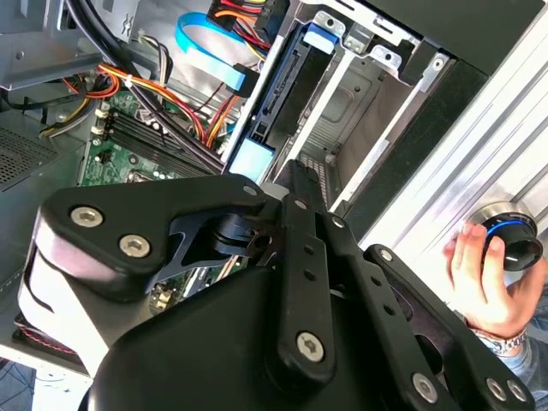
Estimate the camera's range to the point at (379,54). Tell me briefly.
18 centimeters or so.
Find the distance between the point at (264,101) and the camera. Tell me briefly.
20 centimeters, roughly.
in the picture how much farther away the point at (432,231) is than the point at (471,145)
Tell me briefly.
6 centimeters behind.
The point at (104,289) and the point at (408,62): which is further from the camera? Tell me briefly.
The point at (408,62), by depth.
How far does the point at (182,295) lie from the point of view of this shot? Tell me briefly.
Close to 38 centimeters.
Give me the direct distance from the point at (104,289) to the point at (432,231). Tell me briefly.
About 41 centimeters.
